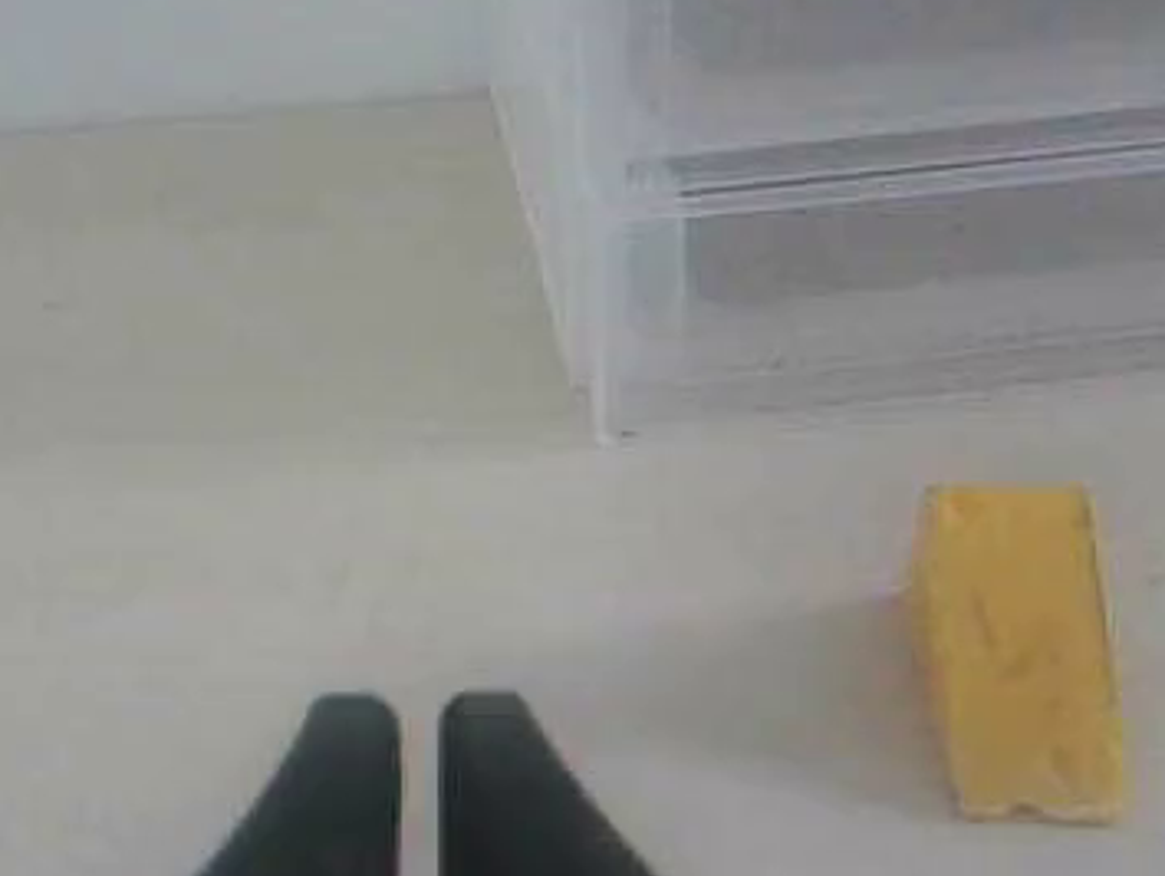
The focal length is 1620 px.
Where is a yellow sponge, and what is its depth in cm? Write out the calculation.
Position in the image: (1015, 650)
Endpoints: (996, 486), (1035, 819)
Size in the image = √((1035 - 996)² + (819 - 486)²) = 335 px
True size ≈ 7.2 cm
Distance from the camera = focal length × true size / size in the image = 1620 × 7.2 / 335 = 34.8 cm
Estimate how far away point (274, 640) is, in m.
0.416
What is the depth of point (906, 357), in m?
0.473
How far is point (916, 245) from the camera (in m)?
0.453
